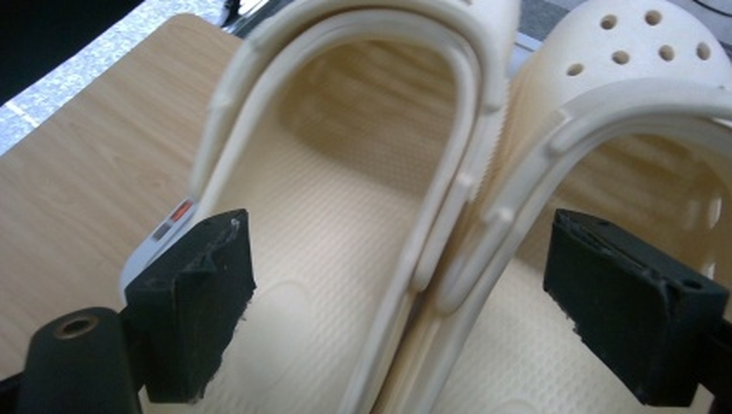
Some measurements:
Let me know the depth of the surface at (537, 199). 10.3 cm.
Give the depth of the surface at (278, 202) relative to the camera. 16.2 cm.
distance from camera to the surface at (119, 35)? 123.8 cm.
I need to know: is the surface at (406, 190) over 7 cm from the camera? Yes.
